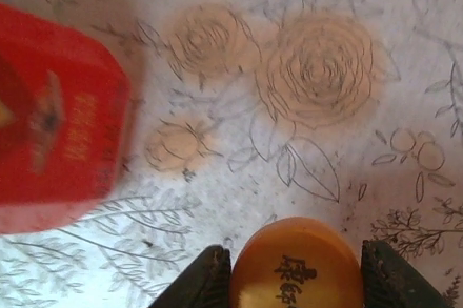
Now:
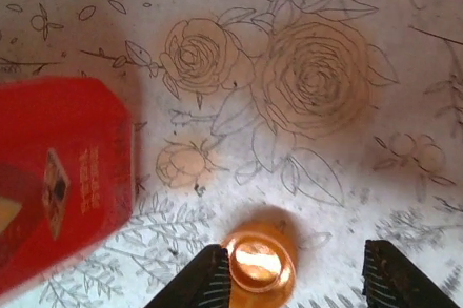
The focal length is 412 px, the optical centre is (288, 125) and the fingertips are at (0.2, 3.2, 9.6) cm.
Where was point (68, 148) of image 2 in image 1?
[68, 82]
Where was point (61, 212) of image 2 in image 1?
[46, 146]
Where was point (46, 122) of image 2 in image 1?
[53, 49]
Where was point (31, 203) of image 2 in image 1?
[21, 119]
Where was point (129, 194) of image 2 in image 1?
[114, 167]
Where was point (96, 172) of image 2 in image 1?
[88, 122]
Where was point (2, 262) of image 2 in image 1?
out of view
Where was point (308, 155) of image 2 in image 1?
[307, 145]
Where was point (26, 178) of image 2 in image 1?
[23, 90]
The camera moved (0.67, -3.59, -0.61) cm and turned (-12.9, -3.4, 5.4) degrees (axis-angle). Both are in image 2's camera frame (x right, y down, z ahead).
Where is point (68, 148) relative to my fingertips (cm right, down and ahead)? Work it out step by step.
Match in image 1: (68, 82)
Lens distortion: small
Corrected for the turn = (68, 82) rotated by (12.9, 3.4, -5.4) degrees = (82, 8)
Shift in y = 8 - 148 = -140 px
Pixels from centre = 8 - 125 = -117 px
Depth = (focal length · move down - pixels from centre · move ahead) / shift = (412 · (-3.59) - (-117) · (-0.61)) / (-140) = (-1479.08 - 71.37) / (-140) = -1550.45 / (-140) = 11.1 cm
Right of the camera = (x - centre x) · depth / focal length = (68 - 288) · 11.1 / 412 = -5.9 cm
Down from the camera = (y - centre y) · depth / focal length = (148 - 125) · 11.1 / 412 = 0.6 cm
From the fingertips = (right, down, depth) - fingertips = (-5.9, 0.6, 11.1) - (0.2, 3.2, 9.6) = (-6.1, -2.6, 1.5) cm
Between the fingers? no
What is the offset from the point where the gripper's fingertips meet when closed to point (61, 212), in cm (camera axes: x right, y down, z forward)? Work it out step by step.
Match in image 1: (46, 146)
Lens distortion: small
Corrected for the turn = (46, 146) rotated by (12.9, 3.4, -5.4) degrees = (75, 75)
Shift in y = 75 - 212 = -137 px
Pixels from centre = 75 - 125 = -50 px
Depth = (focal length · move down - pixels from centre · move ahead) / shift = (412 · (-3.59) - (-50) · (-0.61)) / (-137) = (-1479.08 - 30.5) / (-137) = -1509.58 / (-137) = 11.0 cm
Right of the camera = (x - centre x) · depth / focal length = (61 - 288) · 11.0 / 412 = -6.1 cm
Down from the camera = (y - centre y) · depth / focal length = (212 - 125) · 11.0 / 412 = 2.3 cm
From the fingertips = (right, down, depth) - fingertips = (-6.1, 2.3, 11.0) - (0.2, 3.2, 9.6) = (-6.3, -0.9, 1.4) cm
Between the fingers? no
